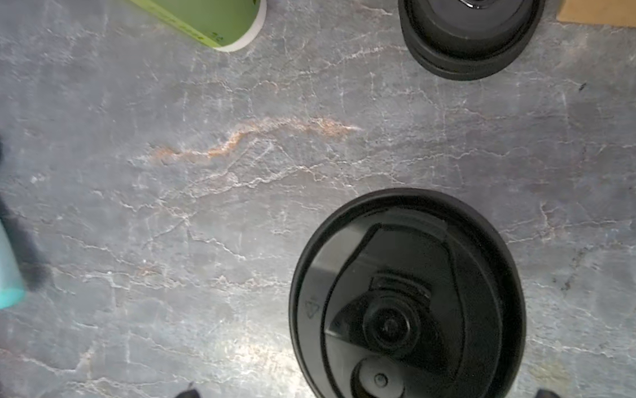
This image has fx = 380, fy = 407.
How much distance separates the camera from pixel (x=270, y=253)?
A) 28.1 centimeters B) 48.2 centimeters
A

Between pixel (x=270, y=253) and pixel (x=400, y=204), what's the distance?
A) 16.0 centimeters B) 11.3 centimeters
A

I wonder if pixel (x=575, y=362) is further away from the camera than the black sip lid at (x=406, y=319).
A) Yes B) No
A

How much distance lies between pixel (x=577, y=77) and the black sip lid at (x=406, y=319), point to point?
A) 19.4 centimeters B) 9.7 centimeters
A

What's the distance to pixel (x=400, y=204) from the camera position?
A) 6.5 centimeters B) 13.8 centimeters C) 29.1 centimeters D) 61.6 centimeters
B

I'd like to know which is nearer the camera: pixel (x=577, y=77) or pixel (x=491, y=389).
A) pixel (x=491, y=389) B) pixel (x=577, y=77)
A

Estimate how far from the lens pixel (x=614, y=372) is.
A) 75.9 centimeters B) 39.0 centimeters C) 20.0 centimeters
C

Could you estimate how far pixel (x=333, y=107) is from the camera?
A) 27.2 centimeters B) 41.9 centimeters
A

